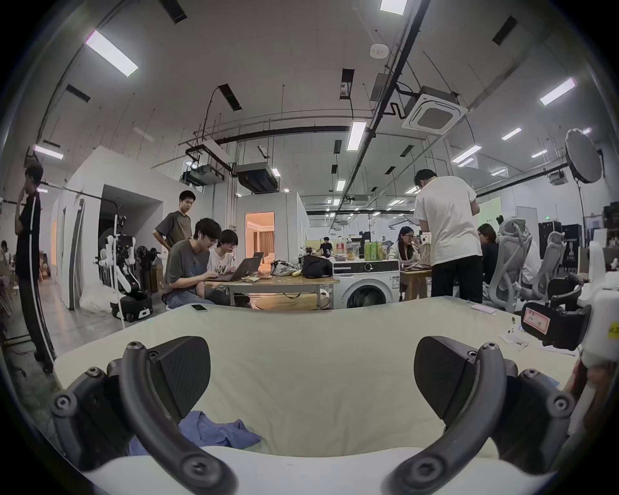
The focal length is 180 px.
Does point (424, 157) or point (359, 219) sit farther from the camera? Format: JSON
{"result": "point (359, 219)"}
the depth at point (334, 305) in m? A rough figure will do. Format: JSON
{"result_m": 1.5}
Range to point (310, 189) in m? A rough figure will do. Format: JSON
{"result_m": 8.6}
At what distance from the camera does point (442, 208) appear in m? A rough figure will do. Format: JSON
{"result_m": 1.1}
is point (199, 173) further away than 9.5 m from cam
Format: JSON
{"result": false}
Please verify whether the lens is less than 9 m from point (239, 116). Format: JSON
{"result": true}
